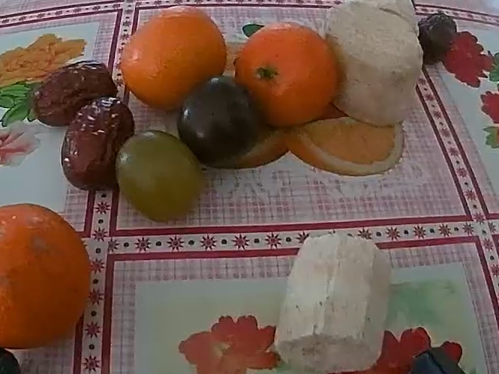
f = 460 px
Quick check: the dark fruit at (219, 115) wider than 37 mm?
no
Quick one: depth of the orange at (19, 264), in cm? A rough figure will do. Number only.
10
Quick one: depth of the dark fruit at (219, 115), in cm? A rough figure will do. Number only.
13
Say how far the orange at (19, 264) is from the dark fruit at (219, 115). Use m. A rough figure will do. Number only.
0.07
